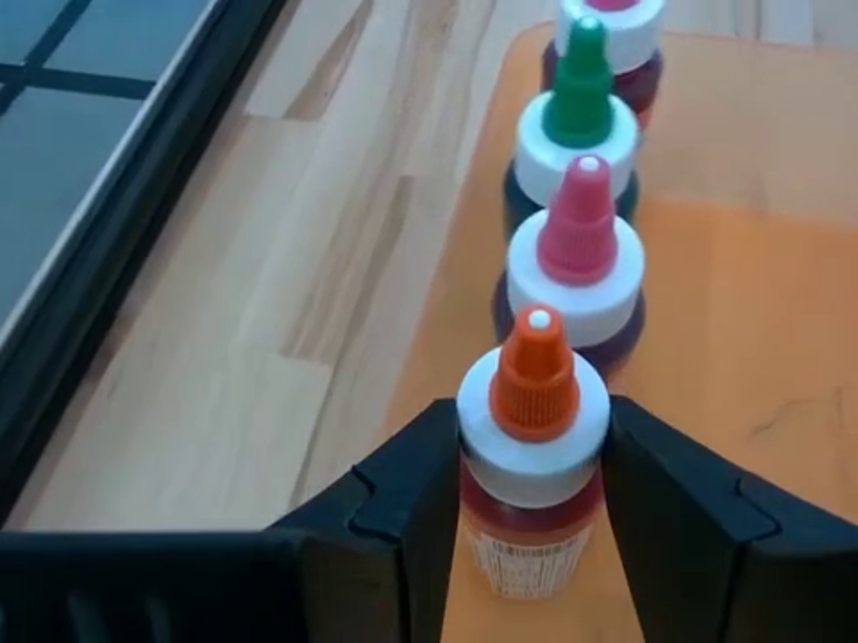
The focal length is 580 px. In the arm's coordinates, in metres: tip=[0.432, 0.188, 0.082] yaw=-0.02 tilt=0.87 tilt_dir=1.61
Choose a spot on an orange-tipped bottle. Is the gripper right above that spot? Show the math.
Orange-tipped bottle: at (533, 400)
Where the gripper would land: (536, 428)
Offset right in the image ≈ -0.001 m
Offset up in the image ≈ -0.004 m
Image right, in the arm's axes = (cos(yaw), sin(yaw)) = (cos(-0.02), sin(-0.02)) = (1.000, -0.020)
Image up, in the arm's axes = (-sin(yaw), cos(yaw)) = (0.020, 1.000)
Move = offset right × image right + offset up × image up = -0.001 × (1.000, -0.020) + (-0.004) × (0.020, 1.000) = (-0.001, -0.004) m
Goal = tip + move = (0.432, 0.188) + (-0.001, -0.004) = (0.431, 0.184) m
Length of the move = √((-0.001)² + (-0.004)²) = 0.004 m
Lined up (within 0.02 m)? 0.004 < 0.02, so yes
